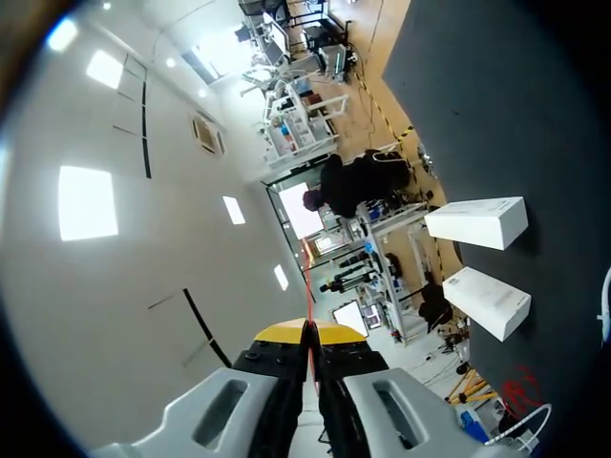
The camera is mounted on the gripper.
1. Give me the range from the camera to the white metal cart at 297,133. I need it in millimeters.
4240 mm
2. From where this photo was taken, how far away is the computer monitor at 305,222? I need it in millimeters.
2372 mm
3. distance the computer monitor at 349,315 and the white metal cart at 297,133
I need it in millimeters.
3921 mm
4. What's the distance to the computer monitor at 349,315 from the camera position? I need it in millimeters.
2453 mm
